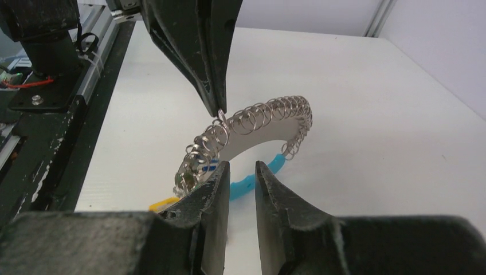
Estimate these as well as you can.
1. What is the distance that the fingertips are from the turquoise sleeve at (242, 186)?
I estimate 6.2 in.
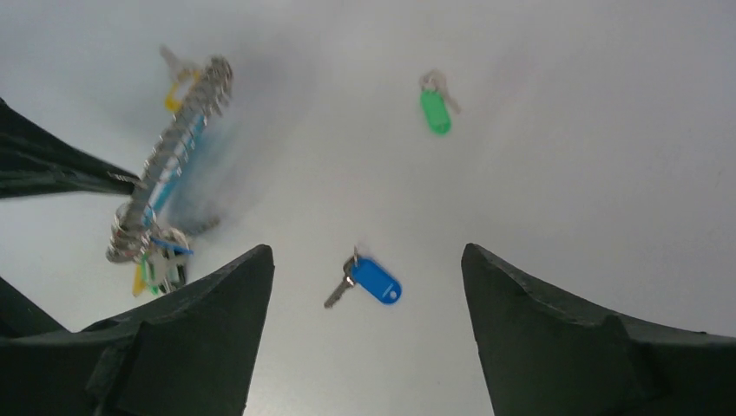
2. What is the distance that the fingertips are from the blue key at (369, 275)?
I estimate 6.9 in.
